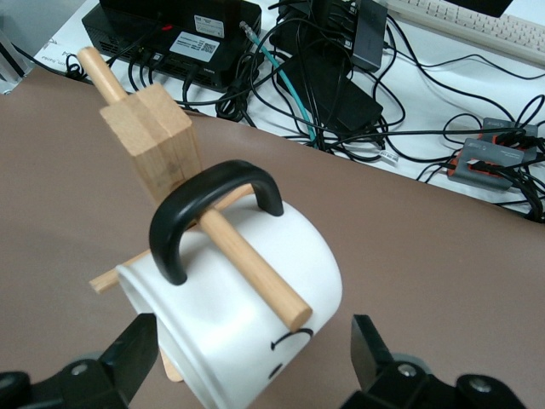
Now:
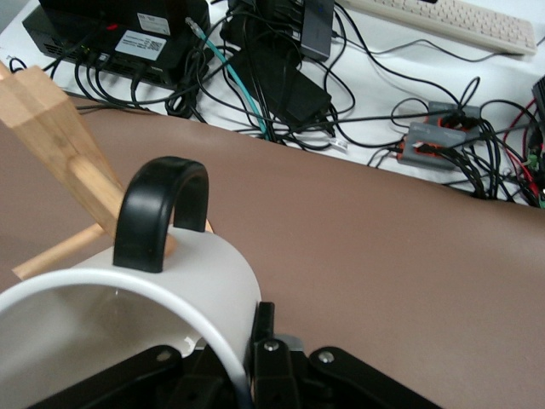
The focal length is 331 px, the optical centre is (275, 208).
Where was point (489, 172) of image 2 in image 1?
[544, 194]
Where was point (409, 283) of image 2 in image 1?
[460, 305]
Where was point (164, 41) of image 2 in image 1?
[218, 43]
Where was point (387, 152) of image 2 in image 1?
[437, 167]
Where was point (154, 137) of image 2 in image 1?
[203, 139]
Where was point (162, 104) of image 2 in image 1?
[212, 106]
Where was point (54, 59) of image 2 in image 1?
[109, 57]
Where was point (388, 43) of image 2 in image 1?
[439, 56]
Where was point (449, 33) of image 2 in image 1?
[503, 49]
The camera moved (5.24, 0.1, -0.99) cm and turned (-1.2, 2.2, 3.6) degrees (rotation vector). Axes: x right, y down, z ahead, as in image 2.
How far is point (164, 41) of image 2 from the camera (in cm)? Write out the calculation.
Same point in image 1: (218, 43)
Lens distortion: small
With the camera's turn undone = (218, 43) rotated by (1.2, -2.2, -3.6) degrees = (193, 37)
Shift in x = 193 - 164 = 29 px
Pixels from centre = 193 - 275 = -82 px
Depth = (focal length * move right - pixels from centre * move ahead) / shift = (331 * 5.24 - (-82) * (-0.99)) / 29 = (1734.44 - 81.18) / 29 = 1653.26 / 29 = 57.0 cm
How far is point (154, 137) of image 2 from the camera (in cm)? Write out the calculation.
Same point in image 1: (203, 139)
Lens distortion: small
With the camera's turn undone = (203, 139) rotated by (1.2, -2.2, -3.6) degrees = (185, 136)
Shift in x = 185 - 154 = 31 px
Pixels from centre = 185 - 275 = -90 px
Depth = (focal length * move right - pixels from centre * move ahead) / shift = (331 * 5.24 - (-90) * (-0.99)) / 31 = (1734.44 - 89.1) / 31 = 1645.34 / 31 = 53.1 cm
